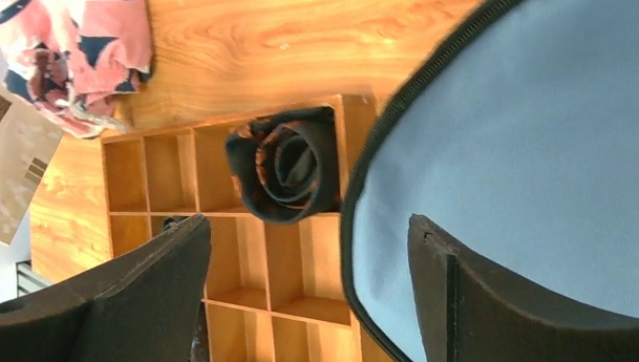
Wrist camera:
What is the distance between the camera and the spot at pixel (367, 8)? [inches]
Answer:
14.1 inches
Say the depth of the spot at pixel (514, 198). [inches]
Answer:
9.0 inches
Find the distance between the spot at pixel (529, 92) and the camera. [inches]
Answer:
8.3 inches
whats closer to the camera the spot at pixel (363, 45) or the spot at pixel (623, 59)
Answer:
the spot at pixel (623, 59)
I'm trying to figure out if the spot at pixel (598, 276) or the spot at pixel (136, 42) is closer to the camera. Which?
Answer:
the spot at pixel (598, 276)
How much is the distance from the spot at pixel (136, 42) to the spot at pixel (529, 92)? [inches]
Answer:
17.3 inches
